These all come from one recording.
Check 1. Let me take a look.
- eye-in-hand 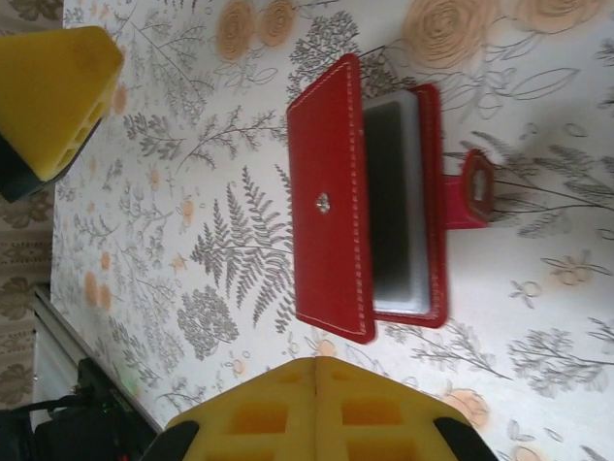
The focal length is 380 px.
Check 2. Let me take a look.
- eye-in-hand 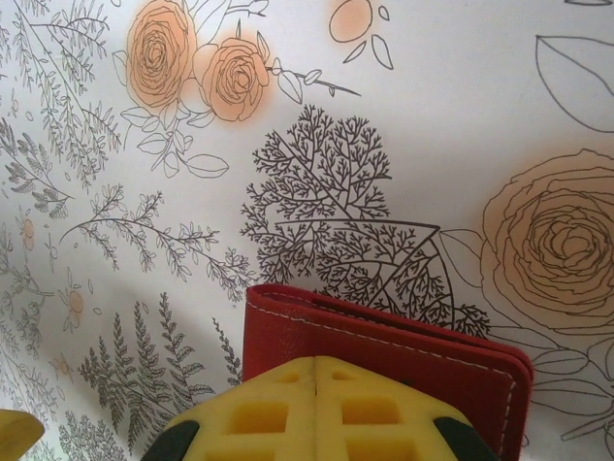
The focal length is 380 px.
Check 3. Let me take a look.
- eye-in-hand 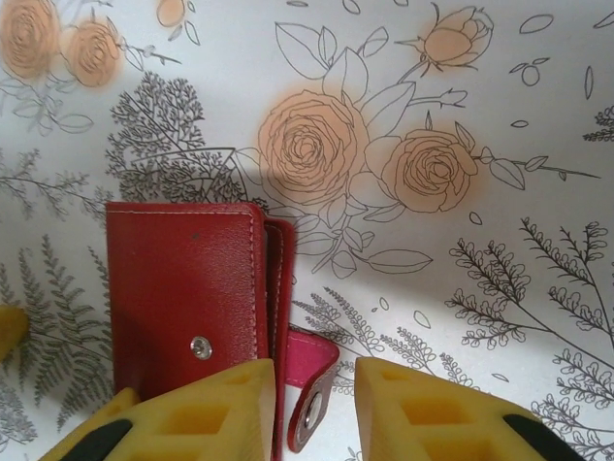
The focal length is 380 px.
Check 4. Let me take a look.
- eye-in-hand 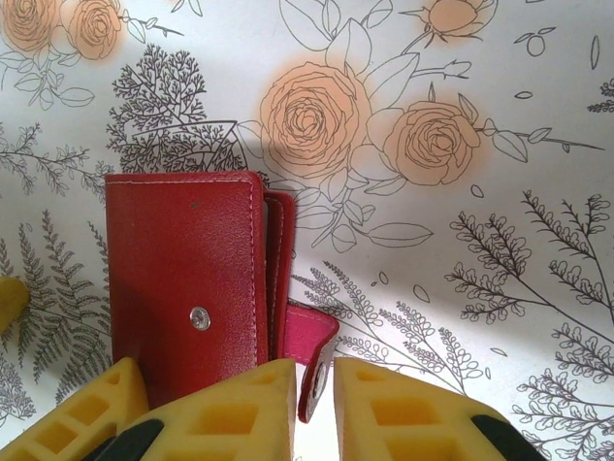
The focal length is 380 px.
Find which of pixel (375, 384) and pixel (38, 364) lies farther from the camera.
Pixel (38, 364).
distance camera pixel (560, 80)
Around 0.104 metres.
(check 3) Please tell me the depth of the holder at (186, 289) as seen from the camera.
Around 0.134 metres.
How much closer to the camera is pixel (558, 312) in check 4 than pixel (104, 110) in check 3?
0.050 metres.
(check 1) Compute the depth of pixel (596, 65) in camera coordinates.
Around 0.124 metres.
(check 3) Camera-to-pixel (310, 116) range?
Around 0.130 metres.
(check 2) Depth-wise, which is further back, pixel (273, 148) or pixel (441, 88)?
Pixel (273, 148).
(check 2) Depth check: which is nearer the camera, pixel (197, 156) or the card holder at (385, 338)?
The card holder at (385, 338).
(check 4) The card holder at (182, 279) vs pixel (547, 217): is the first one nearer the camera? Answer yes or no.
No.
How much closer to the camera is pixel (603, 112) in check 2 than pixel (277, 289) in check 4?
0.062 metres.
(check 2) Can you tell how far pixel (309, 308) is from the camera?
Around 0.098 metres.
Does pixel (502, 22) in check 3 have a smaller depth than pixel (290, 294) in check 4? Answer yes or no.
Yes.
